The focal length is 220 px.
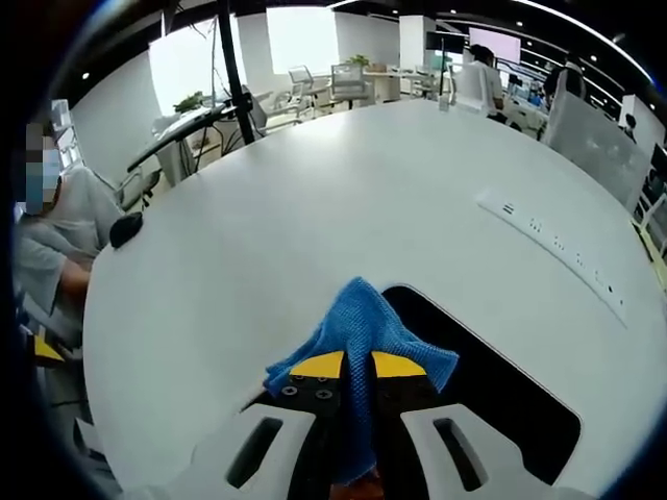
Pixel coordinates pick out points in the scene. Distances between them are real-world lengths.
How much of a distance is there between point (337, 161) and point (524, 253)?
0.28 meters

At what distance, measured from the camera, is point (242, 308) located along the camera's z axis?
0.16m

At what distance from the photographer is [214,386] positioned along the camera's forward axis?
0.12 meters

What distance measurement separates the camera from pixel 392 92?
3449mm

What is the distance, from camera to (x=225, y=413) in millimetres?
108

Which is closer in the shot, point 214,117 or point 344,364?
point 344,364

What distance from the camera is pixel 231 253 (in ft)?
0.68

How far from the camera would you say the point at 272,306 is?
0.17m

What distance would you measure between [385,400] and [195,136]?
4.51 meters

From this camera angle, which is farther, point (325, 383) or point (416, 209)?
point (416, 209)

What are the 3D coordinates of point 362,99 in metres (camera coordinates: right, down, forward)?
(0.243, -2.366, 2.734)

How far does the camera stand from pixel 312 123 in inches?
18.73

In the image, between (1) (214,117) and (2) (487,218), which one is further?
(1) (214,117)

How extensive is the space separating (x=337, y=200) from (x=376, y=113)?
432 mm

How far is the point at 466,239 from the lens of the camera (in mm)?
195

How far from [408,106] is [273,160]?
1.679 ft

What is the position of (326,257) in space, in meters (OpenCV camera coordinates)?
(-0.017, 0.002, 0.193)

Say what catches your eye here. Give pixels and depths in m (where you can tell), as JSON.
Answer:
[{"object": "dark rectangular mirror", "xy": [490, 384]}, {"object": "blue woven cleaning cloth", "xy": [360, 328], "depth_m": 0.118}]
